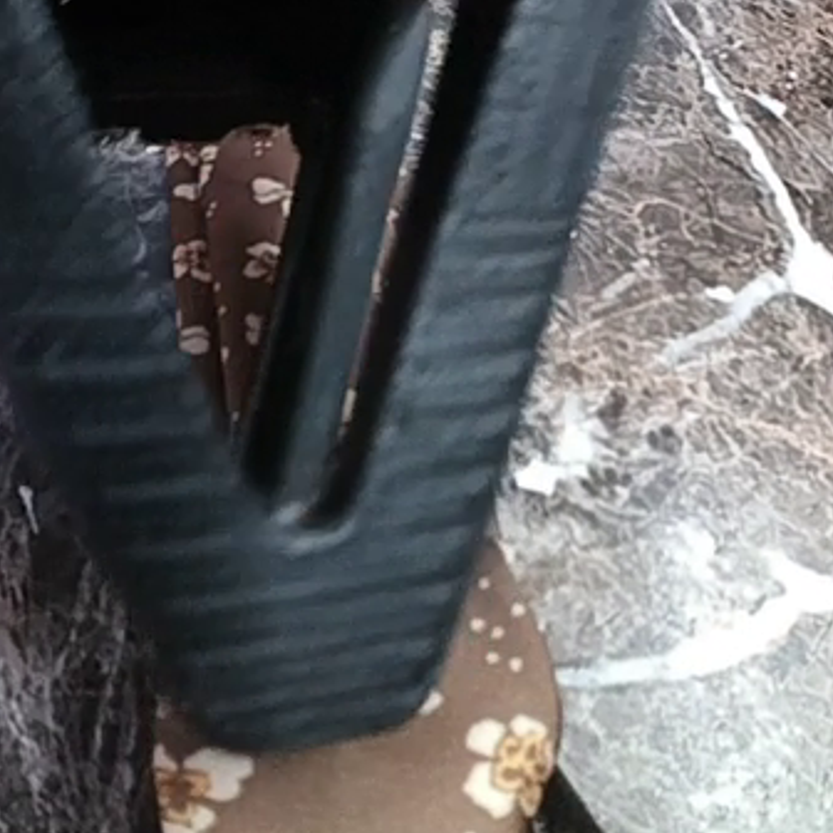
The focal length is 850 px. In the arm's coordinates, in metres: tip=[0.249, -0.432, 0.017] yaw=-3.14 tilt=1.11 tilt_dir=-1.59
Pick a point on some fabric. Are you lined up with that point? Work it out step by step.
Fabric: pixel (402, 819)
Where the gripper would land if lowered straight down: (388, 767)
Offset right in the picture: about -0.001 m
Offset up in the picture: about -0.011 m
Picture right, in the arm's axes = (cos(yaw), sin(yaw)) = (cos(-3.14), sin(-3.14)) = (-1.000, -0.002)
Picture up, in the arm's axes = (-sin(yaw), cos(yaw)) = (0.002, -1.000)
Move = offset right * picture right + offset up * picture up = -0.001 * (-1.000, -0.002) + (-0.011) * (0.002, -1.000) = (0.001, 0.011) m
Target = tip + move = (0.249, -0.432) + (0.001, 0.011) = (0.250, -0.421) m
Distance to move = sqrt(0.001^2 + 0.011^2) = 0.011 m
Lined up (within 0.02 m)? 0.011 < 0.02, so yes
